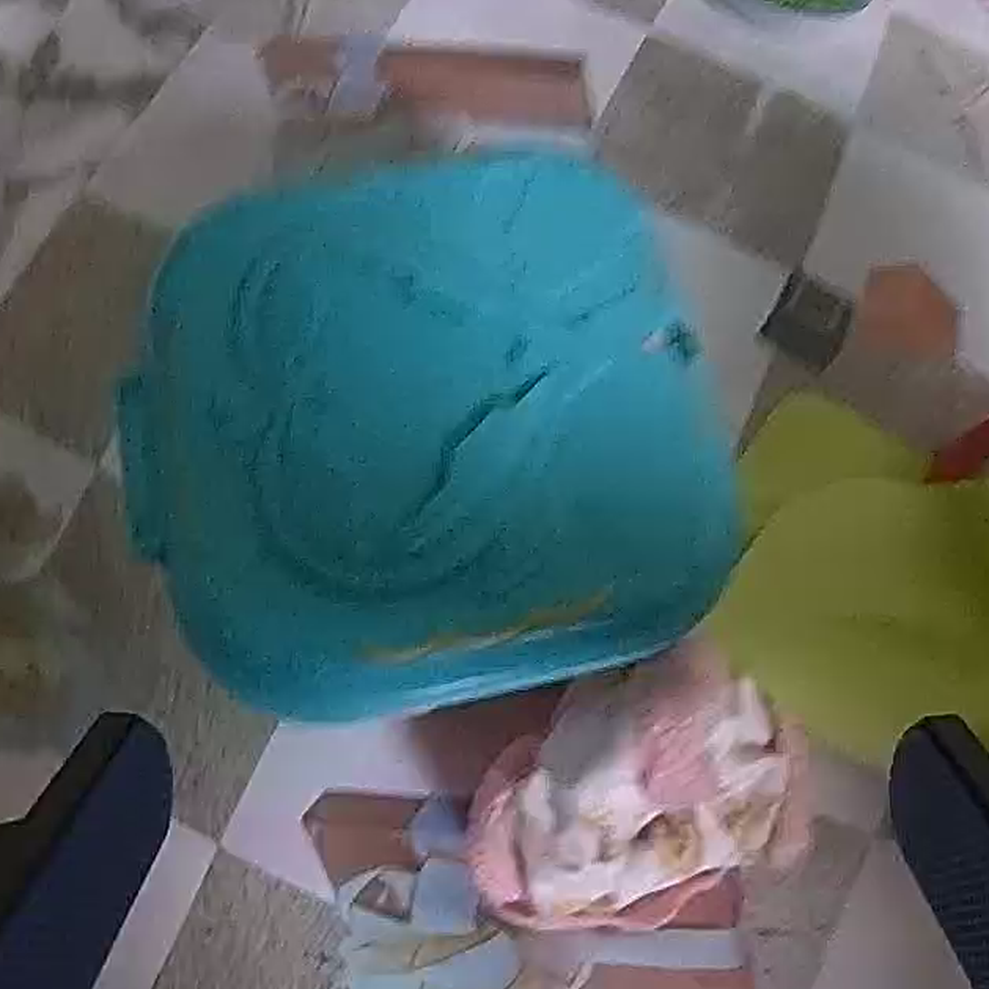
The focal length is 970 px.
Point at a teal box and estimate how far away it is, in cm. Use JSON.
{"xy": [419, 420], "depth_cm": 12.9}
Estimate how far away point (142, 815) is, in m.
0.104
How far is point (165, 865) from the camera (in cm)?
18.6
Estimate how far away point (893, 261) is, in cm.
24.9
